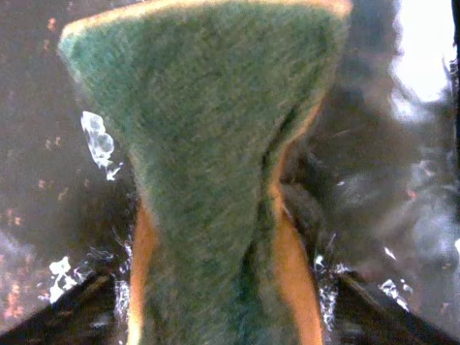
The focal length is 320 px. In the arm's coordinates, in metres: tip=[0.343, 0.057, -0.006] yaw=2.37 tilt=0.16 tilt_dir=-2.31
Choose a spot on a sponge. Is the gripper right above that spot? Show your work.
Sponge: pixel (201, 70)
Where the gripper would land: (223, 284)
Gap right in the picture ≈ -0.006 m
Gap up in the picture ≈ 0.062 m
Picture right, in the arm's axes = (cos(yaw), sin(yaw)) = (cos(2.37), sin(2.37)) = (-0.717, 0.697)
Picture up, in the arm's axes = (-sin(yaw), cos(yaw)) = (-0.697, -0.717)
Move = gap right × picture right + gap up × picture up = -0.006 × (-0.717, 0.697) + 0.062 × (-0.697, -0.717) = (-0.039, -0.049) m
Target = tip + move = (0.343, 0.057) + (-0.039, -0.049) = (0.304, 0.008) m
Distance to move = √((-0.039)² + (-0.049)²) = 0.063 m
Lined up (within 0.02 m)? 0.063 ≥ 0.02, so no
